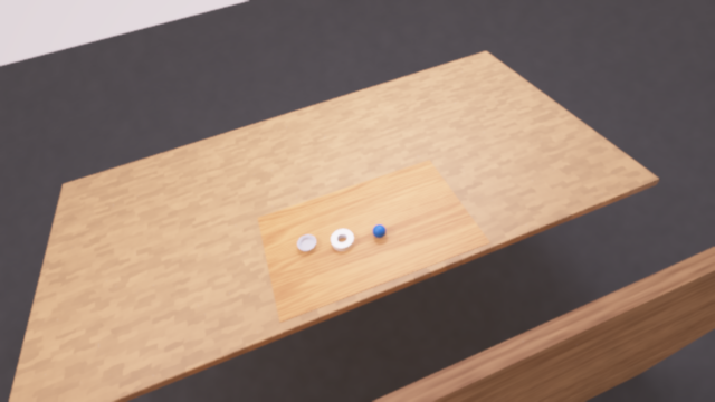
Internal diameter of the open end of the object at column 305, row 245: 2.0in
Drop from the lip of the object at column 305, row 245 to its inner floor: 0.5in
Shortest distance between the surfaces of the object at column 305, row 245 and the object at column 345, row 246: 1.7in
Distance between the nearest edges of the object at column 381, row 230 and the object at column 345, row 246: 2.2in
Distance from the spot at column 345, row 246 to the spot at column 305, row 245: 4.9in
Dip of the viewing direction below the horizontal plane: 49 deg
